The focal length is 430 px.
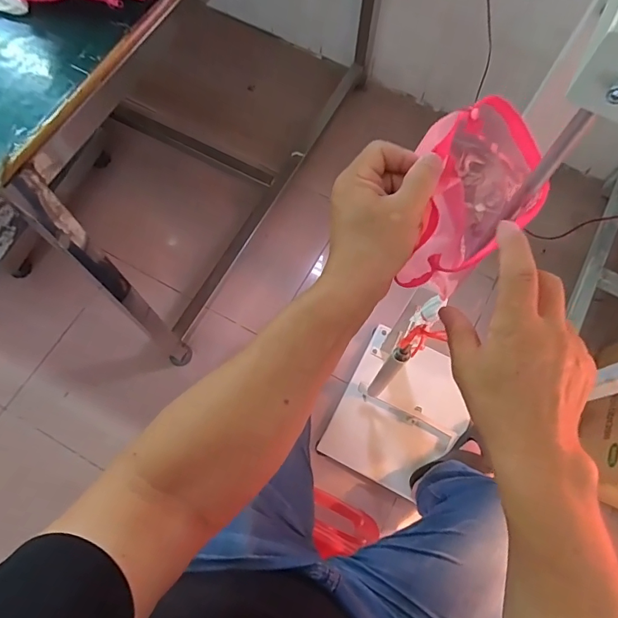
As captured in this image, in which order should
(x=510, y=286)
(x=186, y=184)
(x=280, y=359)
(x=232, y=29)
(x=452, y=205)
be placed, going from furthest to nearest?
1. (x=186, y=184)
2. (x=232, y=29)
3. (x=452, y=205)
4. (x=280, y=359)
5. (x=510, y=286)

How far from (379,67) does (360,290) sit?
1450 mm

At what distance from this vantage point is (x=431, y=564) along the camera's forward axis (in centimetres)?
51.7

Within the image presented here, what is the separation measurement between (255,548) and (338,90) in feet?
4.78

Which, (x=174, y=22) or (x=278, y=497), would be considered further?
(x=174, y=22)

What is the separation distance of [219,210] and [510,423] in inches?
64.88

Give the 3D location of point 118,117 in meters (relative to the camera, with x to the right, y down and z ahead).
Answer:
(-0.605, -0.601, 1.428)

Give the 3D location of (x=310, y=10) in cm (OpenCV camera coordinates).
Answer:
(0.8, -105.4, 161.0)

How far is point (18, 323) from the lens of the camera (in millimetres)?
1259

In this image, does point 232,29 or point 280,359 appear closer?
point 280,359

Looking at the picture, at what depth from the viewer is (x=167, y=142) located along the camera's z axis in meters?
1.58

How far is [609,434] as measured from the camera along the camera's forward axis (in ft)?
3.29

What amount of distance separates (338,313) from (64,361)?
1147mm

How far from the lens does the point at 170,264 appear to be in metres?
1.72

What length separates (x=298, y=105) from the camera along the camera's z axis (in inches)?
67.35

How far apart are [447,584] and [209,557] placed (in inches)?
11.11

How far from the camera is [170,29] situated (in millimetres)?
1424

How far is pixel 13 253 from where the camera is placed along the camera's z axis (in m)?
1.23

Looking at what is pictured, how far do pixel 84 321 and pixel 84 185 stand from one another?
0.47m

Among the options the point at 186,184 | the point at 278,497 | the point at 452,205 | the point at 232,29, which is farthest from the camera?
the point at 186,184

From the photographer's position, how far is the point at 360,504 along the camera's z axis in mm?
1048

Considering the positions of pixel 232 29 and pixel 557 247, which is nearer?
pixel 557 247

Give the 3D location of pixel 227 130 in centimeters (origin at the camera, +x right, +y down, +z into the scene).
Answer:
(-30.6, -66.1, 167.3)
